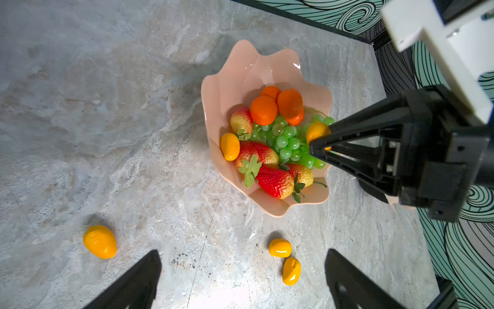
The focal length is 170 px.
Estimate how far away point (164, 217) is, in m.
0.23
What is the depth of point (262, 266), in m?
0.28
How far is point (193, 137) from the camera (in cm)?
26.7
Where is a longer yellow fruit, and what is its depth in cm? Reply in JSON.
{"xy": [100, 241], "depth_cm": 18.4}
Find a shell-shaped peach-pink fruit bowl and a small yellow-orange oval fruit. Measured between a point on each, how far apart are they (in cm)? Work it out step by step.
Shell-shaped peach-pink fruit bowl: pixel (251, 71), depth ~ 28.6 cm
Small yellow-orange oval fruit: pixel (280, 246), depth ~ 27.4 cm
Difference in the image plane ~ 26.8 cm
Depth difference = 28.6 - 27.4 = 1.2 cm
Total distance = sqrt(difference in the image plane**2 + depth difference**2) = sqrt(26.8**2 + 1.2**2) = 26.8 cm
